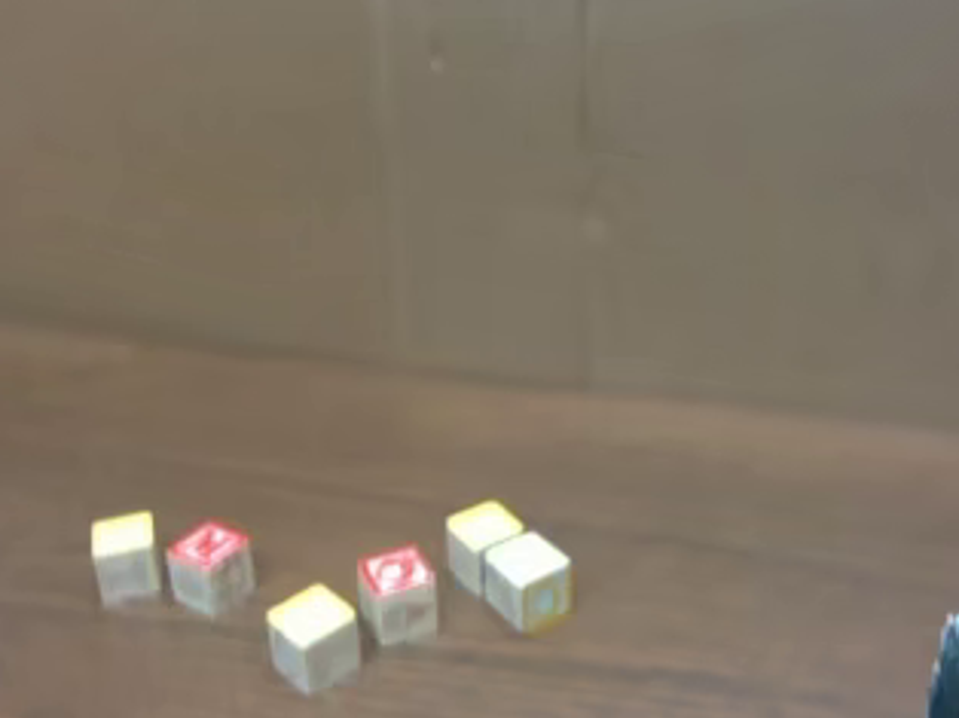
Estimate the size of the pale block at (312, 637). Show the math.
True span ≈ 4.1 cm
Endpoints: (296, 596), (331, 684)
Apparent span = sqrt((331 - 296)^2 + (684 - 596)^2) = 95 px
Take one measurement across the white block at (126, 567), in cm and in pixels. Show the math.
True span ≈ 4.0 cm
Endpoints: (119, 518), (131, 596)
Apparent span = sqrt((131 - 119)^2 + (596 - 518)^2) = 79 px
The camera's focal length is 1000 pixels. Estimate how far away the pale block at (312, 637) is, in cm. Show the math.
Depth = focal length * true span / apparent span = 1000 * 4.1 / 95 = 43.2 cm
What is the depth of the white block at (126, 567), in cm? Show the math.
Depth = focal length * true span / apparent span = 1000 * 4.0 / 79 = 50.6 cm
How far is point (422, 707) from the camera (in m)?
0.428
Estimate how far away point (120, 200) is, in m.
0.804
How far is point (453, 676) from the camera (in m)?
0.443
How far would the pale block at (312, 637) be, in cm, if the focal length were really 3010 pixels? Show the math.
Depth = focal length * true span / apparent span = 3010 * 4.1 / 95 = 129.9 cm
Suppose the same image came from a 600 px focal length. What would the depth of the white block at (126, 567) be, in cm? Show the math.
Depth = focal length * true span / apparent span = 600 * 4.0 / 79 = 30.4 cm
